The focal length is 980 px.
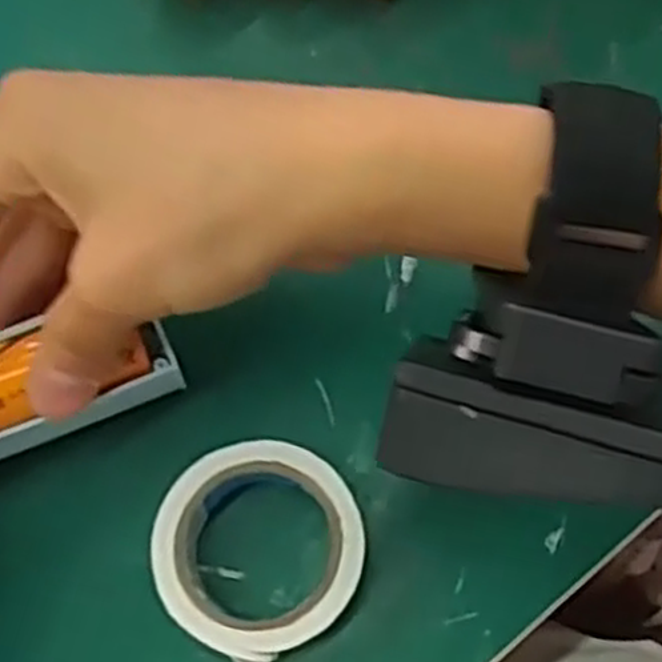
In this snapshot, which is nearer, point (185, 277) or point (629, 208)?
point (629, 208)

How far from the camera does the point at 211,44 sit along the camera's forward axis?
315 mm

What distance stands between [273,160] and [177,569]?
115 millimetres

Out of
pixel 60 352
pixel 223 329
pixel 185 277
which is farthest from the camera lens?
pixel 223 329

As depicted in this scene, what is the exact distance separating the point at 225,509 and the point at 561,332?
0.130 m

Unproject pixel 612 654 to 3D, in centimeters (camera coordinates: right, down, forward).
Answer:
(14.3, 16.5, 47.7)

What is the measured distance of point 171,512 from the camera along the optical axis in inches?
10.17

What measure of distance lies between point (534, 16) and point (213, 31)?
0.334ft

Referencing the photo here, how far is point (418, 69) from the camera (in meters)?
0.311

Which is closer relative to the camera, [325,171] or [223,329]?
[325,171]

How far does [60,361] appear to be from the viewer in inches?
9.55

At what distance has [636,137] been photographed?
0.615 feet

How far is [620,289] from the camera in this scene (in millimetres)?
192

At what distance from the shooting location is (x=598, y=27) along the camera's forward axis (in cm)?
31.4

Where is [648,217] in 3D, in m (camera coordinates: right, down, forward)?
(0.062, -0.022, 0.188)

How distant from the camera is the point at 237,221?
0.660ft

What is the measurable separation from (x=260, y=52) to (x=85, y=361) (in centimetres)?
12.4

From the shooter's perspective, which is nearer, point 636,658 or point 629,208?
point 629,208

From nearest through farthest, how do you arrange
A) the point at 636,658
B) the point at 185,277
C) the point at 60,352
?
the point at 185,277 → the point at 60,352 → the point at 636,658

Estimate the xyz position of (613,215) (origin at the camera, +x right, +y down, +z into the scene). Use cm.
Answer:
(5.5, -2.2, 18.9)

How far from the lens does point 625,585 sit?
63.5 centimetres

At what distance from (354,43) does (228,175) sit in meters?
0.133
